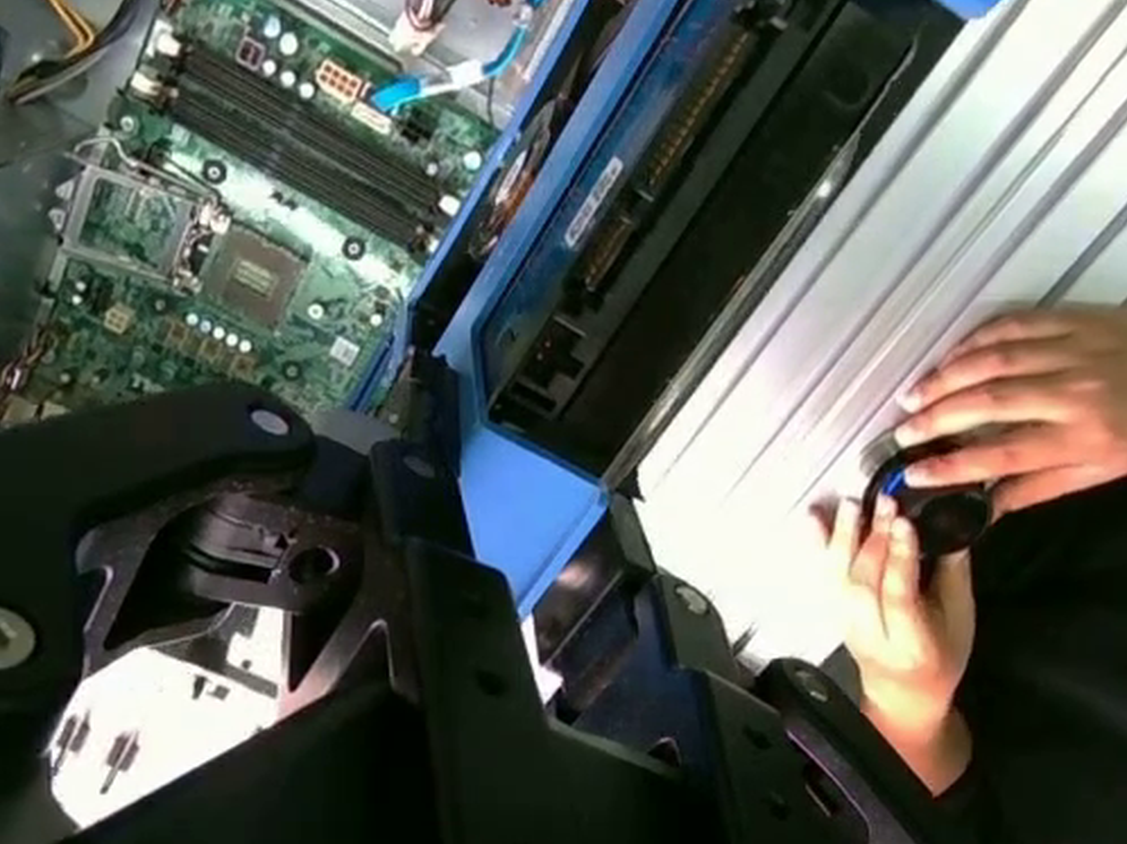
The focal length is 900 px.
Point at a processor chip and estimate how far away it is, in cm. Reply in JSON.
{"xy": [252, 277], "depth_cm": 45.0}
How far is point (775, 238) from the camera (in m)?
0.126
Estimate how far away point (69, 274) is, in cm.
45.1
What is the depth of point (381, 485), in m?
0.109
